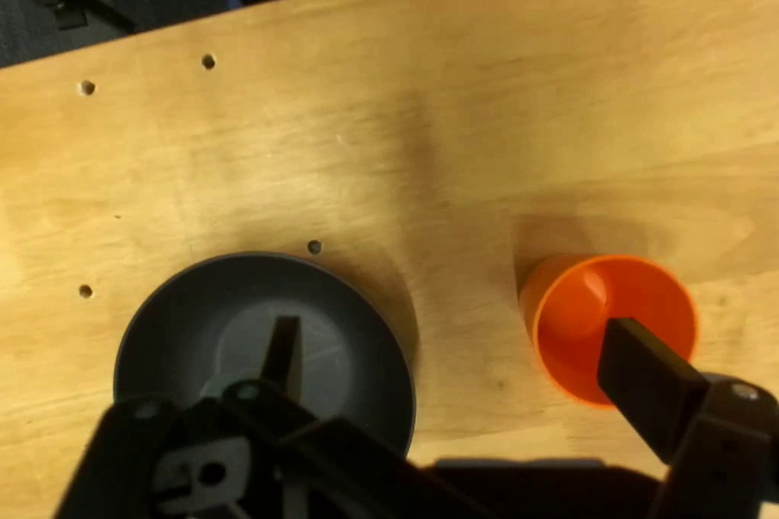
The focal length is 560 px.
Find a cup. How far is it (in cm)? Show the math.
Position in the image: (653, 299)
Endpoints: (538, 355), (674, 277)
Size in the image = √((674 − 538)² + (355 − 277)²) = 157 px
Physical size ≈ 8.5 cm
Depth = focal length × physical size / size in the image = 560 × 8.5 / 157 = 30.3 cm
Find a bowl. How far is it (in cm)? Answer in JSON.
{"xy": [363, 343], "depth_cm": 35.4}
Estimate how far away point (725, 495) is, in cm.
7.9
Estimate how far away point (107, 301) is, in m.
0.385
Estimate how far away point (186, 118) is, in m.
0.359
